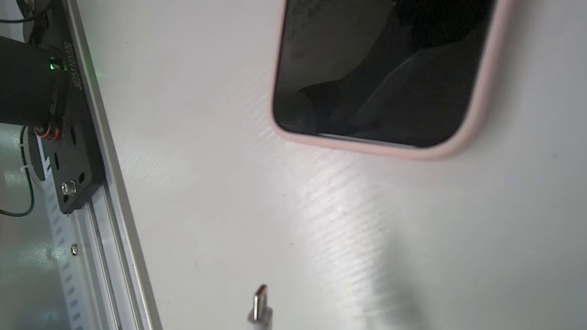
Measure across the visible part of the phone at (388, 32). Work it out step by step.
Physical span ≈ 7.5 cm
Edges: (283, 19), (500, 47)
Span in the image = √((500 − 283)² + (47 − 19)²) = 219 px
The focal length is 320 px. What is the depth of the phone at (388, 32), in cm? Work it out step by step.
Depth = focal length × physical span ÷ span in the image = 320 × 7.5 ÷ 219 = 11.0 cm
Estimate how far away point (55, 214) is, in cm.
31.2
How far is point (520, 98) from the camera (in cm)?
9.0
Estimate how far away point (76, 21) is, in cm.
27.0
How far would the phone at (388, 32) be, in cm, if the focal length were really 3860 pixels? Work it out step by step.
Depth = focal length × physical span ÷ span in the image = 3860 × 7.5 ÷ 219 = 132.2 cm
